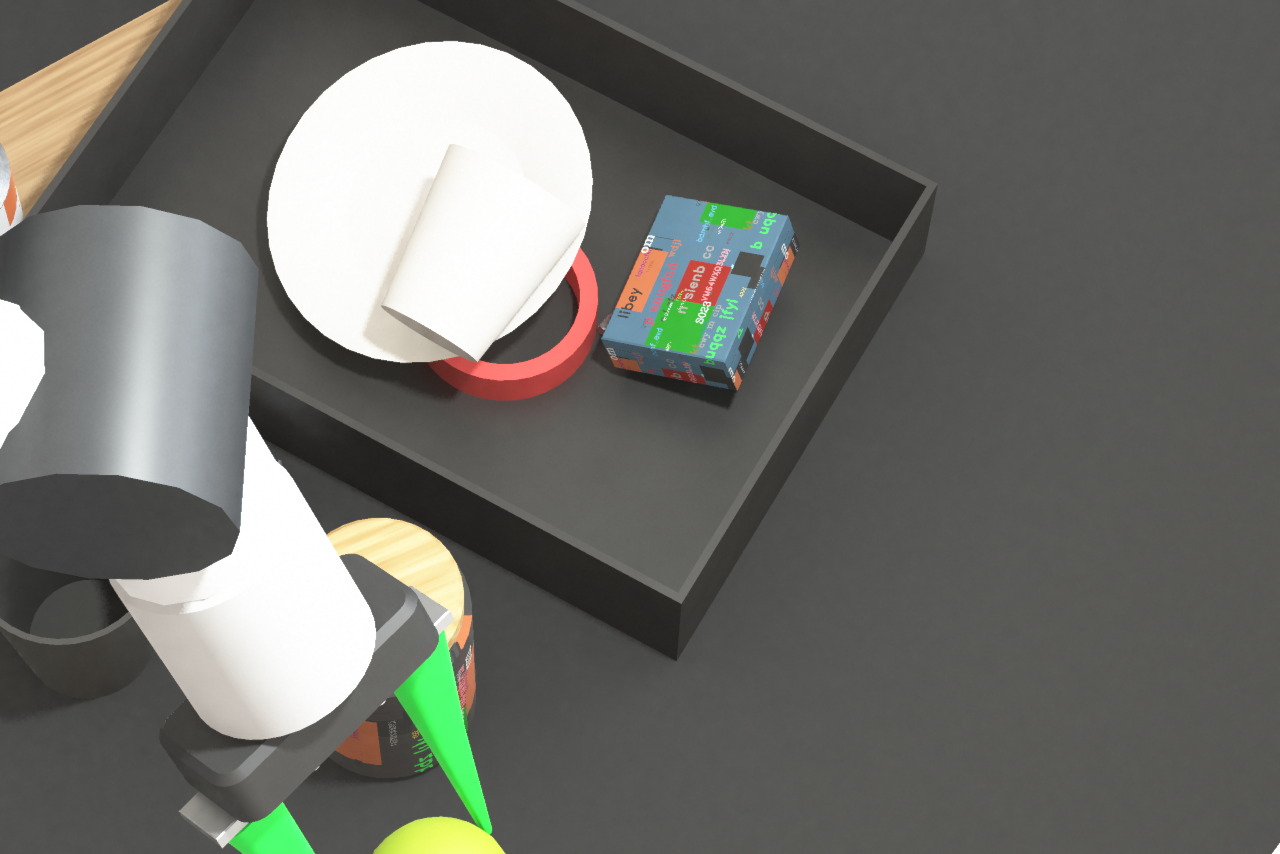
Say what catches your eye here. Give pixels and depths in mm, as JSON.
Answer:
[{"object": "box", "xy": [701, 292], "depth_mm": 1883}]

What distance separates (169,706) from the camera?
184.2cm

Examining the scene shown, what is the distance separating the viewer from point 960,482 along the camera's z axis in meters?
1.901

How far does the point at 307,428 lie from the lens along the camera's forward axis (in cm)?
185.6

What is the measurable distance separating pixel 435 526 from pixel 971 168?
34.4 cm

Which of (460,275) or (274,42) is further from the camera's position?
(274,42)

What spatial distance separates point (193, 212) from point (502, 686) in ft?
0.999

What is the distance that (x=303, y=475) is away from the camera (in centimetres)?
189.5

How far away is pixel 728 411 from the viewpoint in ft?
6.267

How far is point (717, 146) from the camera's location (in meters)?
1.966

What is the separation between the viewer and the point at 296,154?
1.927 metres

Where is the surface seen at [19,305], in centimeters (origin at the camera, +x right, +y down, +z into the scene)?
(-20.1, -3.9, 123.1)

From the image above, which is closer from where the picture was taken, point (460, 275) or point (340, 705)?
point (340, 705)

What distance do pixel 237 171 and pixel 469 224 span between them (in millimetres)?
195

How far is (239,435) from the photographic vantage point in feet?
4.073

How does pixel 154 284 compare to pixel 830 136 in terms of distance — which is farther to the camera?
pixel 830 136

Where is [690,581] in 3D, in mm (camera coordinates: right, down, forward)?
(24, 73, 1794)

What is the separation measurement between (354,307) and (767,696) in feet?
0.934
